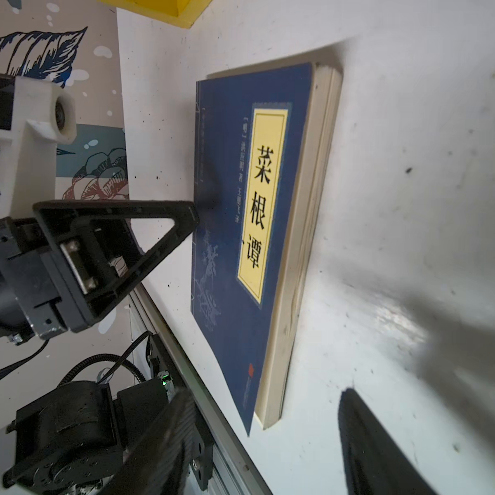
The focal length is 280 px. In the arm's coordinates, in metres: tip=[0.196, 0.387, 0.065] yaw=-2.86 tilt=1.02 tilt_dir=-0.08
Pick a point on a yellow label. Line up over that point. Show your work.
Yellow label: at (269, 119)
Going straight down, the gripper lands at: (359, 356)
Gap right in the picture ≈ -0.043 m
Gap up in the picture ≈ 0.098 m
Picture right, in the arm's axes = (cos(yaw), sin(yaw)) = (cos(-2.86), sin(-2.86)) = (-0.961, -0.278)
Picture up, in the arm's axes = (-sin(yaw), cos(yaw)) = (0.278, -0.961)
Move = gap right × picture right + gap up × picture up = -0.043 × (-0.961, -0.278) + 0.098 × (0.278, -0.961) = (0.069, -0.082) m
Goal = tip + move = (0.196, 0.387) + (0.069, -0.082) = (0.265, 0.305) m
Distance to move = √(0.069² + (-0.082)²) = 0.107 m
Lined up already (within 0.02 m)? 0.107 ≥ 0.02, so no
